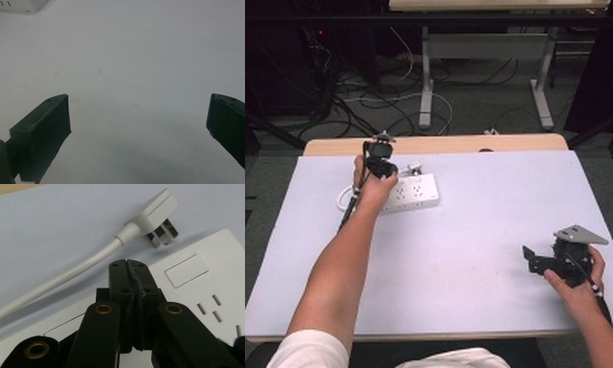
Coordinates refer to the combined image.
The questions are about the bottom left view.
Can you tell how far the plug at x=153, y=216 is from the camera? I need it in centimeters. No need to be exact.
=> I'd say 15 centimeters.
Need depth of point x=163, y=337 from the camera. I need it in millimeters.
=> Somewhere near 71 millimeters.
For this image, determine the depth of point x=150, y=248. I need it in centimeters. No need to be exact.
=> Its depth is about 18 centimeters.
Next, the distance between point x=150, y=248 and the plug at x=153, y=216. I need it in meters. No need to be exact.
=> Around 0.03 meters.
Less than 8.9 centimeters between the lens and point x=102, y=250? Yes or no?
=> no
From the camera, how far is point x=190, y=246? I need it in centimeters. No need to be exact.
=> Approximately 15 centimeters.
